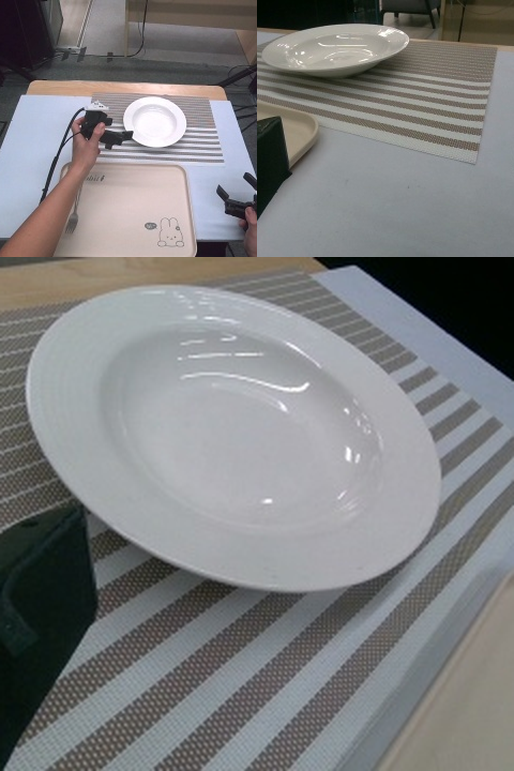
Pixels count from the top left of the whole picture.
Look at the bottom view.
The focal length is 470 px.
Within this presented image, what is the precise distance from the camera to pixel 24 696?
0.068 meters

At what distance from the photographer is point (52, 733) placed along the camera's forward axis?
16.0 cm

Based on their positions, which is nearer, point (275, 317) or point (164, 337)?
point (164, 337)

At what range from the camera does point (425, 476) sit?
0.248 metres

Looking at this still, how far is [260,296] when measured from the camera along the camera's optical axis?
39.0 centimetres

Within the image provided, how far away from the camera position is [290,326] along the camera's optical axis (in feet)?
1.001

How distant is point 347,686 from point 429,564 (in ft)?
0.309

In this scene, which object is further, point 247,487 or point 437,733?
point 247,487

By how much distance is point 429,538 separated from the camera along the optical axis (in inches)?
10.70

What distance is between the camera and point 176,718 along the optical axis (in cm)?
17.4

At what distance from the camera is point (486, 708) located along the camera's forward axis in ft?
0.689

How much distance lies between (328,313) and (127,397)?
0.237 meters

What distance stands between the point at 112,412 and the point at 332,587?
0.134 metres

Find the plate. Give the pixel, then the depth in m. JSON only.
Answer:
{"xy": [236, 427], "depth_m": 0.272}

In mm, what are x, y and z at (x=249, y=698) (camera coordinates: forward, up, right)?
(186, -74, -3)

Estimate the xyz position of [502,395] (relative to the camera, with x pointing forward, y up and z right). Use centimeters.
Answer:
(40.8, 10.7, 22.0)

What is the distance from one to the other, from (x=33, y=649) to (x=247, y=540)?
0.132 m

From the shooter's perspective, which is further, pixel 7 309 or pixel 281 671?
pixel 7 309
